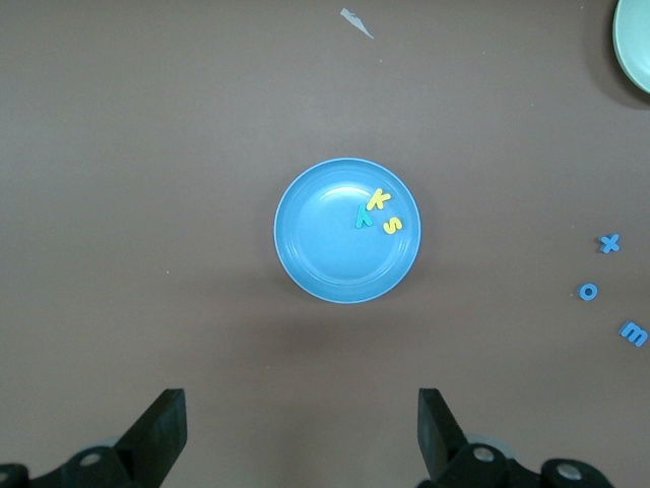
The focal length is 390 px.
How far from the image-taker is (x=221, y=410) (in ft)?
1.966

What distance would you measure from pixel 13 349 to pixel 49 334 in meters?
0.060

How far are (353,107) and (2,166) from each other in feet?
1.624

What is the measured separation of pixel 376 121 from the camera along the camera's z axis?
53.4cm

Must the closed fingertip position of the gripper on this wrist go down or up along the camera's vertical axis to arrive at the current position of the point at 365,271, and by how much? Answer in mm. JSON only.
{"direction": "up", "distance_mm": 29}

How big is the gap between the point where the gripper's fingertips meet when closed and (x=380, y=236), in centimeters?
40.2

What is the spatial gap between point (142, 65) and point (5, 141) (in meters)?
0.220

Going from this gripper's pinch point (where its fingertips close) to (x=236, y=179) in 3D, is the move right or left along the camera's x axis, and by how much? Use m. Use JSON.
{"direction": "left", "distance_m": 0.117}

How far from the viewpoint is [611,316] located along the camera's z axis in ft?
1.878

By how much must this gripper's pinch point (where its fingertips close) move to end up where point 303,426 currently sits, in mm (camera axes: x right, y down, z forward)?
(-28, 211, 439)

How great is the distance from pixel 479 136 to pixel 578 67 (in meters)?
0.156

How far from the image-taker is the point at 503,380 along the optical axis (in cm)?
58.9

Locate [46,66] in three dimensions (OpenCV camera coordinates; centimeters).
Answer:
(-37.9, -24.4, 52.4)

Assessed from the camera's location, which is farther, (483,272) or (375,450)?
(375,450)

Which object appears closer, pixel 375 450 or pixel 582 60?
pixel 582 60

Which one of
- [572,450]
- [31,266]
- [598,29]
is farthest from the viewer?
[572,450]

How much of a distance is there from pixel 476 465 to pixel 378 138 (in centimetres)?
48.4

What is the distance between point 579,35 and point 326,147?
0.365 m

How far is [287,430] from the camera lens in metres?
0.604

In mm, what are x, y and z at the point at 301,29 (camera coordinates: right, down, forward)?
(-36, -288, 516)

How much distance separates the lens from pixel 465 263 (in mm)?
562

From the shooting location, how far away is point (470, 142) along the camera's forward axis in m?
0.537

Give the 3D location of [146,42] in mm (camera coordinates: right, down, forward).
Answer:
(-241, -274, 519)

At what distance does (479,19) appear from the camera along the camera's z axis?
0.513 metres

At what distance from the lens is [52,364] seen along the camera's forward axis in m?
0.589

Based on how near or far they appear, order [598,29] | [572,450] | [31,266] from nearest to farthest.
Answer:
[598,29] → [31,266] → [572,450]
